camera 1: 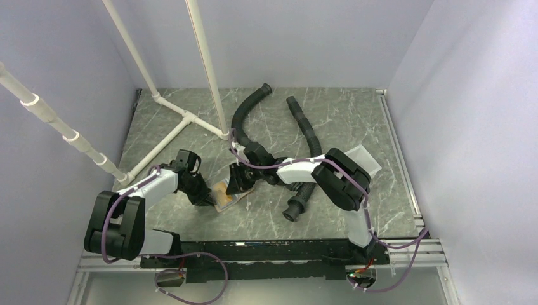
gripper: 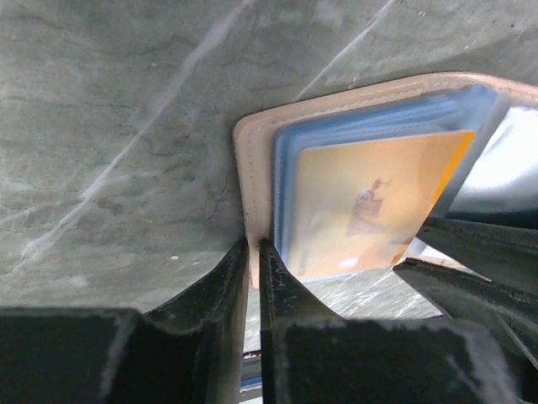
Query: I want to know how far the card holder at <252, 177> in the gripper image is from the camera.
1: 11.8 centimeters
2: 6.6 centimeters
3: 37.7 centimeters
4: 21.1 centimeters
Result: 1: 11.8 centimeters
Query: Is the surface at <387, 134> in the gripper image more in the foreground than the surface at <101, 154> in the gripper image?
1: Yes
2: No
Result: 2: No
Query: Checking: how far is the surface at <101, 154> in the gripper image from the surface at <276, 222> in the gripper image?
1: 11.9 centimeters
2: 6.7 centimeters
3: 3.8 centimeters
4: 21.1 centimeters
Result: 2: 6.7 centimeters
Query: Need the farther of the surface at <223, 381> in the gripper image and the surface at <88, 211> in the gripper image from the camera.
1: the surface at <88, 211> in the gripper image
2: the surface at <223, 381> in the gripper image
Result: 1: the surface at <88, 211> in the gripper image
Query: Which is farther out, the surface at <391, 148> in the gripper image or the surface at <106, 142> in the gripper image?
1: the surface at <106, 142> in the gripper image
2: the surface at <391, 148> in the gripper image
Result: 2: the surface at <391, 148> in the gripper image
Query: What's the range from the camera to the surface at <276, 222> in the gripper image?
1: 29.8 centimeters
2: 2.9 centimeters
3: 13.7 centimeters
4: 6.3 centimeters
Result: 3: 13.7 centimeters
